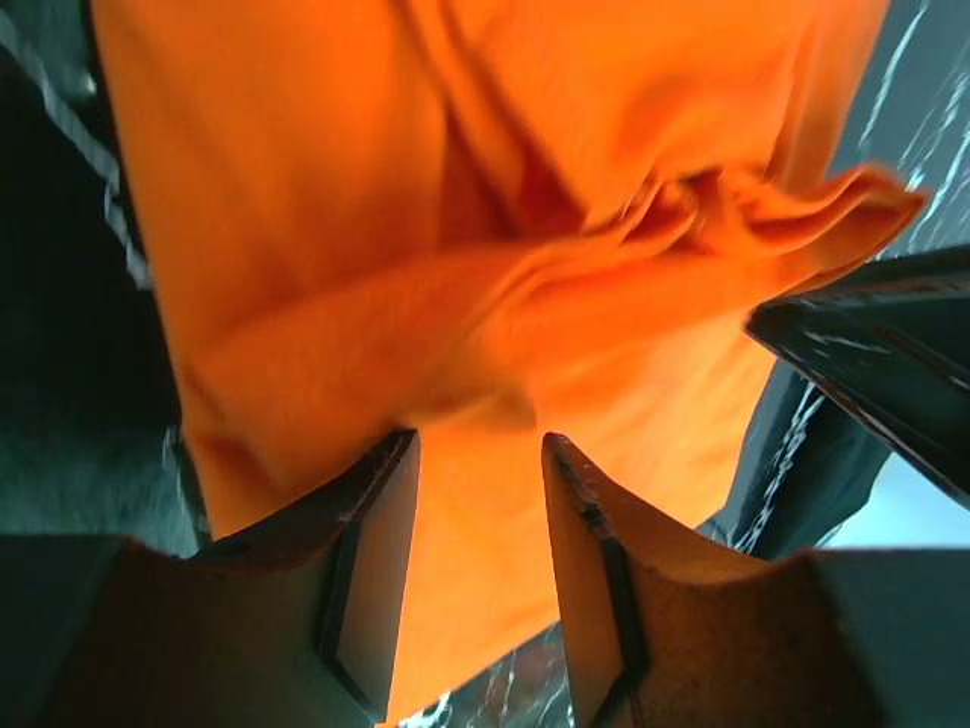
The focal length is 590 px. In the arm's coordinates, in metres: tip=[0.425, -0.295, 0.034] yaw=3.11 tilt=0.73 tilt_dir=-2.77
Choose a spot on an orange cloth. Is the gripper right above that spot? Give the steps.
Orange cloth: at (482, 223)
Spot straight below the gripper: (472, 439)
Offset right in the picture ≈ 0.005 m
Offset up in the picture ≈ 0.054 m
Picture right, in the arm's axes = (cos(yaw), sin(yaw)) = (cos(3.11), sin(3.11)) = (-1.000, 0.032)
Picture up, in the arm's axes = (-sin(yaw), cos(yaw)) = (-0.032, -1.000)
Move = offset right × picture right + offset up × picture up = 0.005 × (-1.000, 0.032) + 0.054 × (-0.032, -1.000) = (-0.007, -0.054) m
Target = tip + move = (0.425, -0.295) + (-0.007, -0.054) = (0.418, -0.349) m
Length of the move = √((-0.007)² + (-0.054)²) = 0.054 m
Lined up (within 0.02 m)? 0.054 ≥ 0.02, so no
